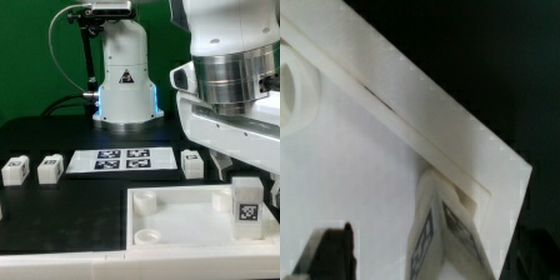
### The point at 533,84: how much farther than the leg at 443,231, in inches? Leave out the unit.
2.9

### The point at 443,134: how much farther than the point at 431,224, in inches? Leave out the unit.
1.3

### The point at 534,80: how much farther than the point at 419,124, in inches? Leave out the unit.
1.0

